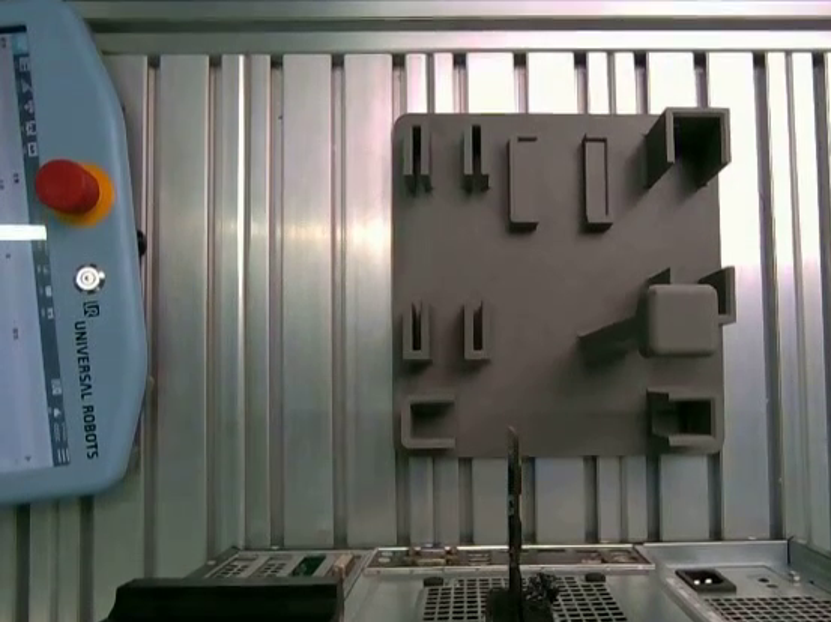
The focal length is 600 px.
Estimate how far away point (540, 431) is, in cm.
37.3
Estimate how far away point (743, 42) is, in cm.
39.1
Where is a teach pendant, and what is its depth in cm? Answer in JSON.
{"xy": [60, 301], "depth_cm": 34.0}
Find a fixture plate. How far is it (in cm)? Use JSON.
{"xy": [556, 271], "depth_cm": 37.4}
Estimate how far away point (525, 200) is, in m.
0.365
